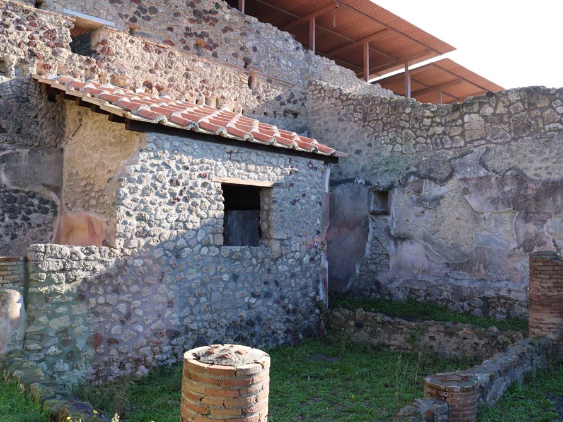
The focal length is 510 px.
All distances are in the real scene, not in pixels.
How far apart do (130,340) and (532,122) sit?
682 centimetres

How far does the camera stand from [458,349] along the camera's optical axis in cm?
661

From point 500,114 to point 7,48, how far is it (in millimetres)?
7428

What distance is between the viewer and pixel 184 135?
6.11m

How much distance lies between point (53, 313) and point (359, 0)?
31.2 feet

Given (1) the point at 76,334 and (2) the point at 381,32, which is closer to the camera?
(1) the point at 76,334

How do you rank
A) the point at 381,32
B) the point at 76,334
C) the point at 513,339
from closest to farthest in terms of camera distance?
the point at 76,334 < the point at 513,339 < the point at 381,32

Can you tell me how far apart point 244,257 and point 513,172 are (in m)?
4.63

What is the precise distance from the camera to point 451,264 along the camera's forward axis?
8805 millimetres

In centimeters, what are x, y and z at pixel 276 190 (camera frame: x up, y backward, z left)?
(29, -718, 7)

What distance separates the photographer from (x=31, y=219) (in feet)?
22.5

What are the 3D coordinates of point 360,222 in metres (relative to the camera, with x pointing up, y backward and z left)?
(-0.21, -9.70, -1.48)

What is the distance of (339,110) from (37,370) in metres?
7.43

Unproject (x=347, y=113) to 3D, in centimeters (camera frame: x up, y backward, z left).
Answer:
(192, -1007, -128)

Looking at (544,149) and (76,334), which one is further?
(544,149)

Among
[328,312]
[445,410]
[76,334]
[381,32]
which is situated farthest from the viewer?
[381,32]

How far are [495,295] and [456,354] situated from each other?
220cm

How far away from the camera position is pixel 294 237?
24.4ft

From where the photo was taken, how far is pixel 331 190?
10056 millimetres

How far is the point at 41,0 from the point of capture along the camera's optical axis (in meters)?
7.22

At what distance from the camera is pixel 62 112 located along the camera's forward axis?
23.3ft

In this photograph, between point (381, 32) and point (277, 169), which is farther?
point (381, 32)

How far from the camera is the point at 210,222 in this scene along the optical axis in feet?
21.1
